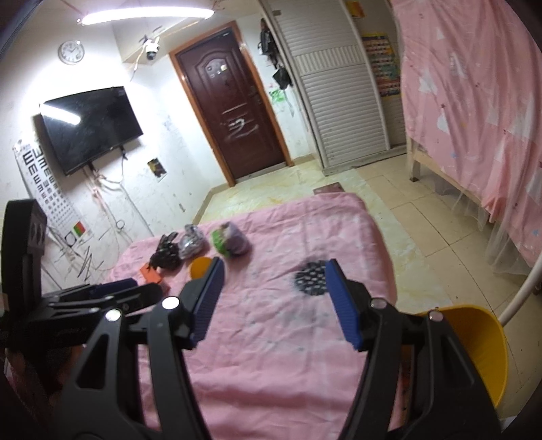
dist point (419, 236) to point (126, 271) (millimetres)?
1395 mm
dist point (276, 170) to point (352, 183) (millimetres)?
1168 mm
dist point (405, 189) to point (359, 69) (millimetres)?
1180 mm
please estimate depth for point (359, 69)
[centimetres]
148.1 cm
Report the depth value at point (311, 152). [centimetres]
246.4 cm
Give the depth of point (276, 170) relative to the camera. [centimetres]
269.8 cm
